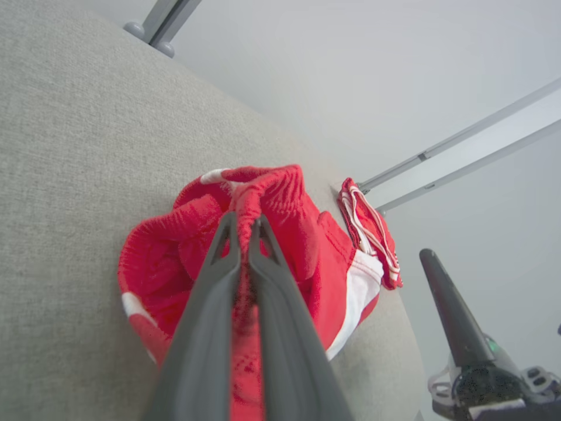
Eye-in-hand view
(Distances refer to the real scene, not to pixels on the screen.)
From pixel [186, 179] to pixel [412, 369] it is 46 cm.
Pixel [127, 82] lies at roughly 23 cm from the camera.
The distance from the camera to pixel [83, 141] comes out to 17 cm.
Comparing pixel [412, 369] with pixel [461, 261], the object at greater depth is pixel [461, 261].
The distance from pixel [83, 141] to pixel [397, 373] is 47 cm.
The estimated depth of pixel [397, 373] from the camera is 41 cm.
